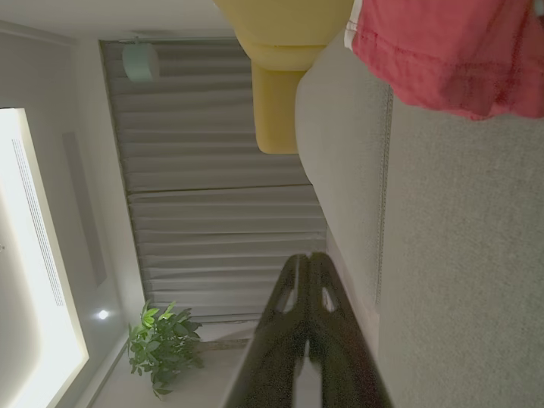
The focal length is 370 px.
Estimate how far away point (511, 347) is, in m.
0.184
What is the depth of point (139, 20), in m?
2.500
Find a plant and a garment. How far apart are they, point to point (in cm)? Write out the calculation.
Plant: at (164, 338), depth: about 355.2 cm
Garment: at (447, 29), depth: about 14.6 cm
Gap across the image: about 174.7 cm
Depth gap = 355.2 - 14.6 = 340.6 cm
Total distance = sqrt(gap across the image^2 + depth gap^2) = sqrt(174.7^2 + 340.6^2) = 382.8 cm
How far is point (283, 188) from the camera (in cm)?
388.6
